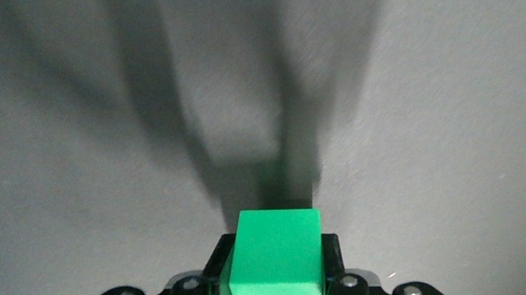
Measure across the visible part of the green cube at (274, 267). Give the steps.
Real size ~ 3.4 cm
Edge pixels: (231, 268), (323, 266)
Apparent size = sqrt((323 - 231)**2 + (268 - 266)**2) = 92 px
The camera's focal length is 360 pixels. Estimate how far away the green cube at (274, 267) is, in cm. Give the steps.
Depth = focal length * real size / apparent size = 360 * 3.4 / 92 = 13.3 cm
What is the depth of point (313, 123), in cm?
14.4
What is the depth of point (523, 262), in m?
0.22
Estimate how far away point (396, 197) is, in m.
0.17
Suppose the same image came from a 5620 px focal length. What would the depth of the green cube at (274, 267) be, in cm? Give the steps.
Depth = focal length * real size / apparent size = 5620 * 3.4 / 92 = 207.7 cm
